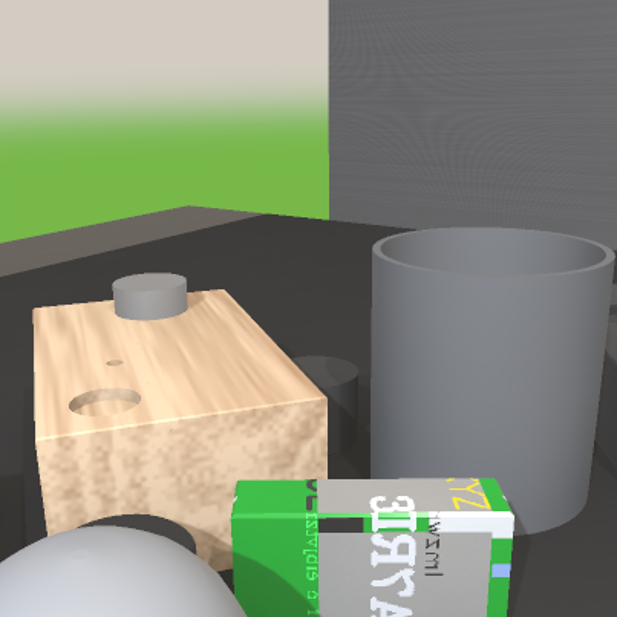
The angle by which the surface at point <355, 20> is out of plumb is 0°.
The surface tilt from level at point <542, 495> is 90°.
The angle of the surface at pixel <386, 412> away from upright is 0°.
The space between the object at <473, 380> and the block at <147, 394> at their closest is 2.6 centimeters.
